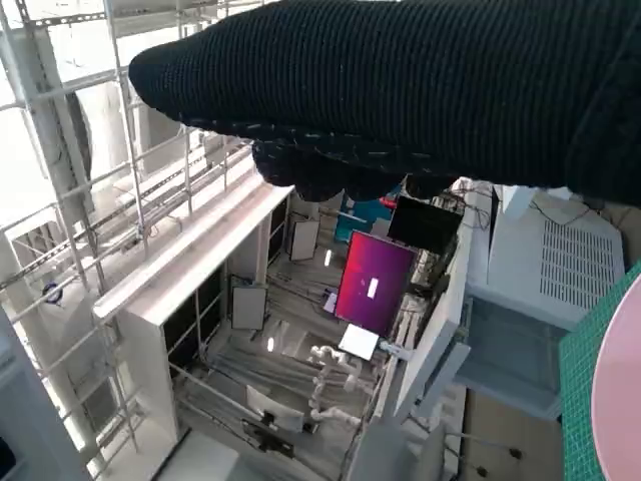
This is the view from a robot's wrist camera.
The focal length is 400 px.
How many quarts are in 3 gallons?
12 quarts
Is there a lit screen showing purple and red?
Yes, one lit screen shows purple and red.
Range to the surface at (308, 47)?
The depth is 0.065 meters.
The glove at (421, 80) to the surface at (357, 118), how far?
Just about 0.012 meters.
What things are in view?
Black glove, screens, white metal grid, white robot arm, desks
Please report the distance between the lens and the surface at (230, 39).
The depth is 0.071 meters.
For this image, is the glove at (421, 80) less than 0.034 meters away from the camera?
no
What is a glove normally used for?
A glove is used to cover and protect the hand.
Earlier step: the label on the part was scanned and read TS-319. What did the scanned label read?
The scanned label read TS-319.
